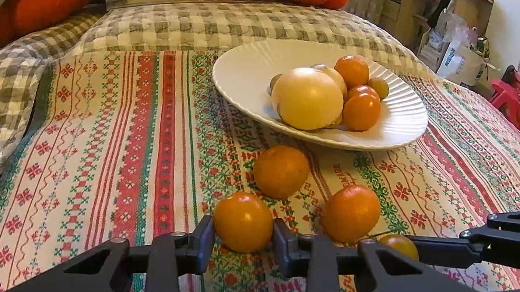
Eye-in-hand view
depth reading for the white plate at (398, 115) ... 24 cm.
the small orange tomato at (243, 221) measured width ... 3 cm.
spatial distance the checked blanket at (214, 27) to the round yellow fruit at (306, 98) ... 19 cm.
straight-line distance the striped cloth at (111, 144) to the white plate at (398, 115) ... 27 cm.
